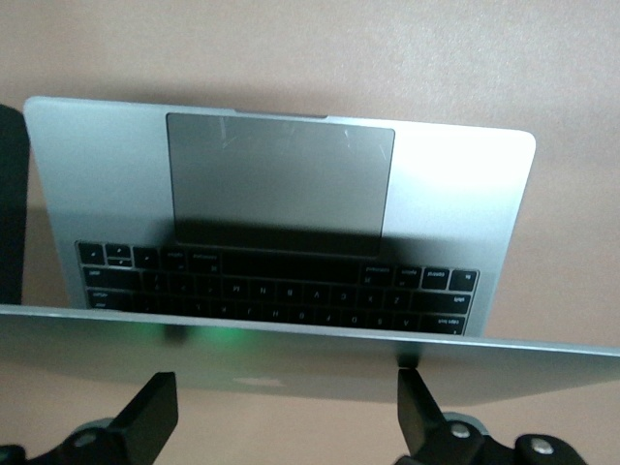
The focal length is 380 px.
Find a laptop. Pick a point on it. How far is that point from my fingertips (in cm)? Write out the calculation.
Where the fingertips would meet: pixel (289, 378), depth ≈ 16.4 cm
Laptop: pixel (197, 217), depth ≈ 24.3 cm
Forward = object depth - fingertip depth = 24.3 - 16.4 = 7.9 cm
Right of the fingertips ≈ -6.5 cm
Down from the fingertips ≈ -7.5 cm
Straight-line distance = √(forward² + right² + down²) = √(7.9² + (-6.5)² + (-7.5)²) = 12.7 cm
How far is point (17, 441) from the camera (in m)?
0.34
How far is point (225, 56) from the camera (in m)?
0.21
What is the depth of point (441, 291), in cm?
25.9
